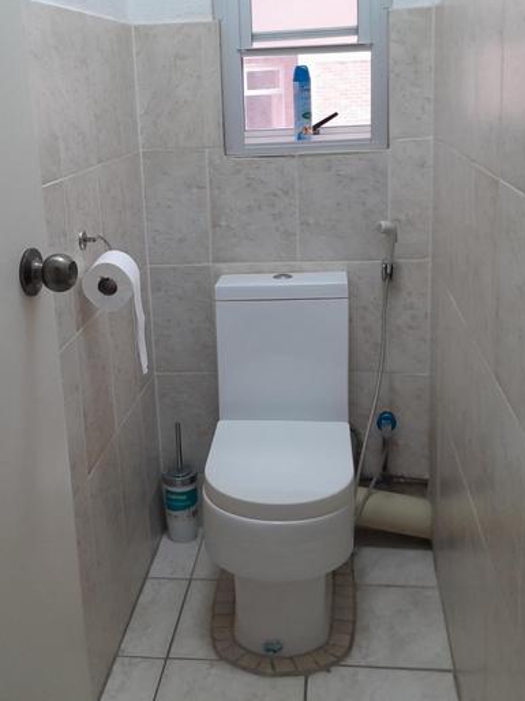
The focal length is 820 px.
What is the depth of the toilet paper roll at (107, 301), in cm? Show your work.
Edge pixels: (81, 276), (148, 366)
Real size ≈ 23.9 cm
Size in the image = √((148 - 81)² + (366 - 276)²) = 112 px
Distance = focal length · real size / size in the image = 820 · 23.9 / 112 = 175.0 cm
